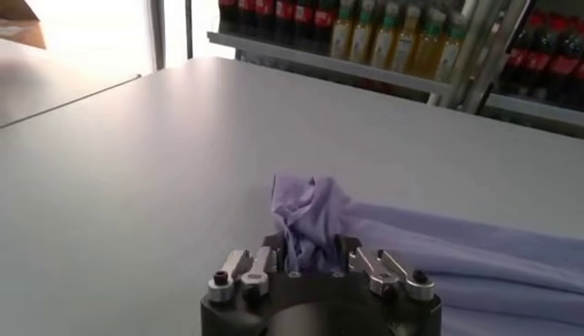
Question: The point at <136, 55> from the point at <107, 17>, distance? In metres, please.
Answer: 0.25 meters

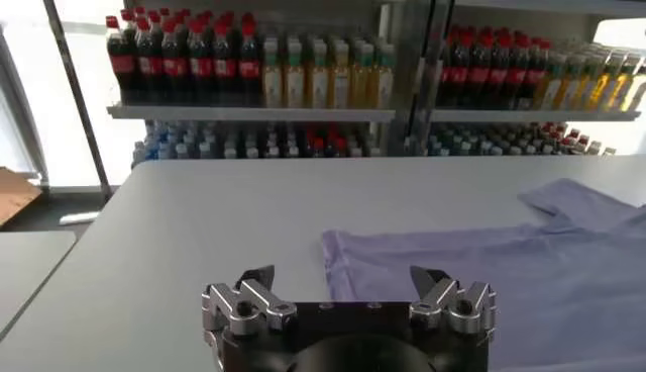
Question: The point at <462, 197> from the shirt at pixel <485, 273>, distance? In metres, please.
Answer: 0.17 meters

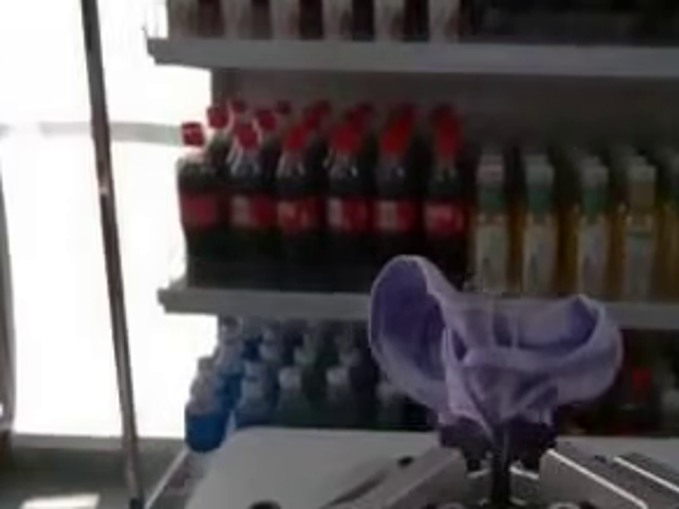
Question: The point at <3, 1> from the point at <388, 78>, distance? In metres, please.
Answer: 0.93 meters

